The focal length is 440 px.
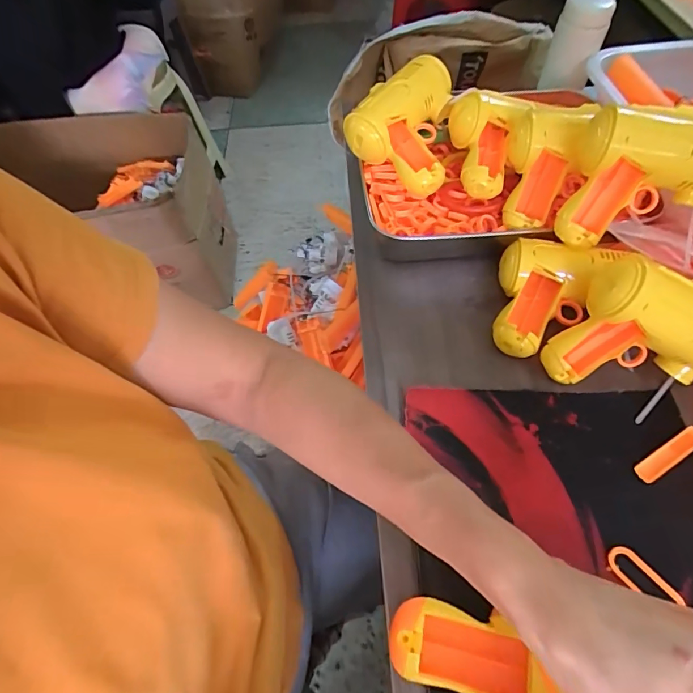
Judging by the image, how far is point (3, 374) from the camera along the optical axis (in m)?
0.166

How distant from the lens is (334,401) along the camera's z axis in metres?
0.283

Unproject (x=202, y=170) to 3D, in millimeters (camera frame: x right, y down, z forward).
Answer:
(-406, -504, 1233)

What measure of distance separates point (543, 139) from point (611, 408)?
25.1cm

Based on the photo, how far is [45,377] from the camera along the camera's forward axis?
18.1cm

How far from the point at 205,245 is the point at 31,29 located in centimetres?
63.4

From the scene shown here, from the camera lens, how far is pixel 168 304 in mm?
252

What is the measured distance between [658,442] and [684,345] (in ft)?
0.266

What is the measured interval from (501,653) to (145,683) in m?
0.195

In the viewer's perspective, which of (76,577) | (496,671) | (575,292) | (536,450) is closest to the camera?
(76,577)

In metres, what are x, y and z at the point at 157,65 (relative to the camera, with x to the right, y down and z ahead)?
(-0.524, -0.787, 1.194)

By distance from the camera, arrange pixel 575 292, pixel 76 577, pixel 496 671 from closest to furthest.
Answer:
1. pixel 76 577
2. pixel 496 671
3. pixel 575 292

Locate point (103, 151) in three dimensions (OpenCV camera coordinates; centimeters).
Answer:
(-68.8, -56.1, 124.5)

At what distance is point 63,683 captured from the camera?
0.181 metres

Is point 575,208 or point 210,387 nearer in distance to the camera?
point 210,387

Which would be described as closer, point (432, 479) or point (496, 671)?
point (432, 479)

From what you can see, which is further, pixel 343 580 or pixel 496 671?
pixel 343 580

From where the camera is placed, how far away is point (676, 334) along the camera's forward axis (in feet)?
1.096

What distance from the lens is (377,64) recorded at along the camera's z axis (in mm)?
902

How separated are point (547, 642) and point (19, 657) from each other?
0.200m

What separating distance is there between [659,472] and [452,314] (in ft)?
0.699

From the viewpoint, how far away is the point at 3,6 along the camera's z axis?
99.4 centimetres

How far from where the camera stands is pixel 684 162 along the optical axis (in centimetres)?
33.5
